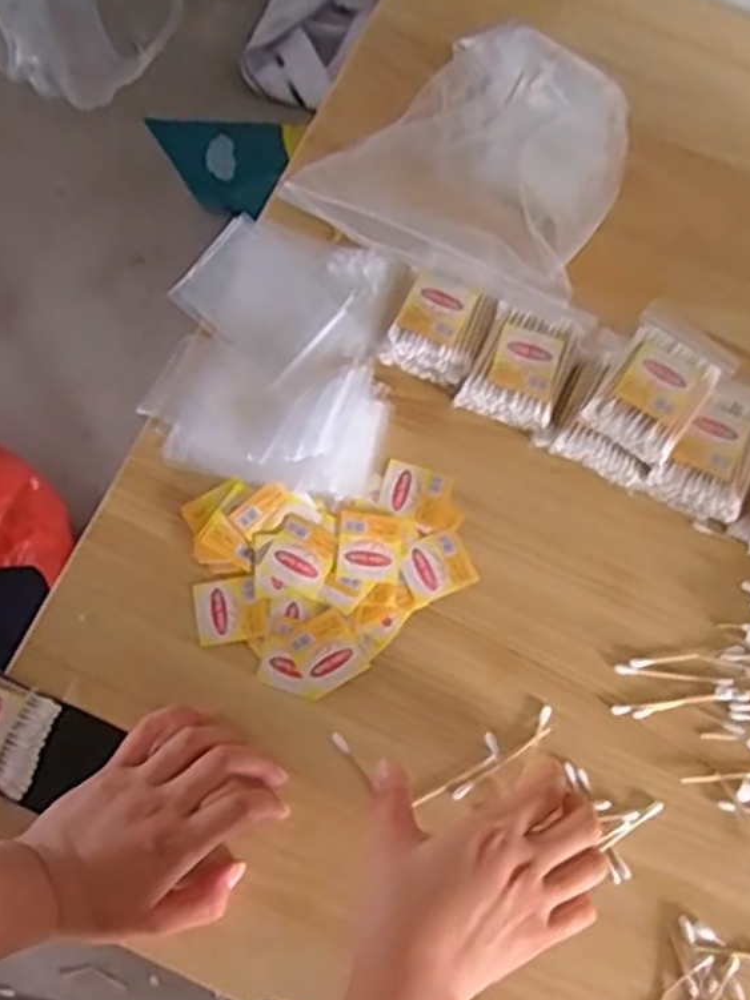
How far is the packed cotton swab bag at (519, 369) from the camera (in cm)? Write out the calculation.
Endpoints: (565, 319), (520, 431)
Actual size ≈ 7.8 cm
Apparent size = sqrt((565 - 520)^2 + (431 - 319)^2) = 121 px
Focal length ≈ 900 px
Depth = focal length * actual size / apparent size = 900 * 7.8 / 121 = 58.0 cm
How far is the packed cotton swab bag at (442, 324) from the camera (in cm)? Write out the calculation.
Endpoints: (457, 284), (416, 378)
Actual size ≈ 6.6 cm
Apparent size = sqrt((457 - 416)^2 + (378 - 284)^2) = 103 px
Depth = focal length * actual size / apparent size = 900 * 6.6 / 103 = 57.7 cm
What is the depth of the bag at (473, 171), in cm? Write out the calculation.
Endpoints: (281, 184), (568, 309)
Actual size ≈ 20.5 cm
Apparent size = sqrt((568 - 281)^2 + (309 - 184)^2) = 313 px
Depth = focal length * actual size / apparent size = 900 * 20.5 / 313 = 58.9 cm
